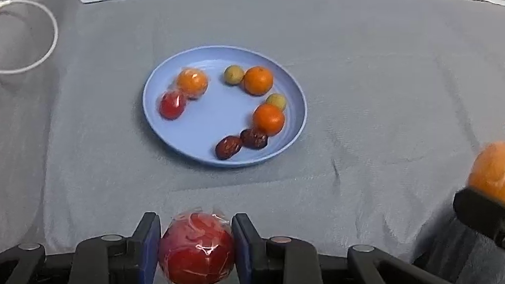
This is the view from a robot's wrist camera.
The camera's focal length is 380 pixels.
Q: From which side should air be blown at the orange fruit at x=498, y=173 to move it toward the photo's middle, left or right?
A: right
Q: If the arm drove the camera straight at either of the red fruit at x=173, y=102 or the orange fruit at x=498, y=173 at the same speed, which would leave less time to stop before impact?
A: the orange fruit
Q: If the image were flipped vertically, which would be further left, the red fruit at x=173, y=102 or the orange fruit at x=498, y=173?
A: the red fruit
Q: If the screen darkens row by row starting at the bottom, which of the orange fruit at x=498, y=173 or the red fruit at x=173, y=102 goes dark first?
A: the orange fruit
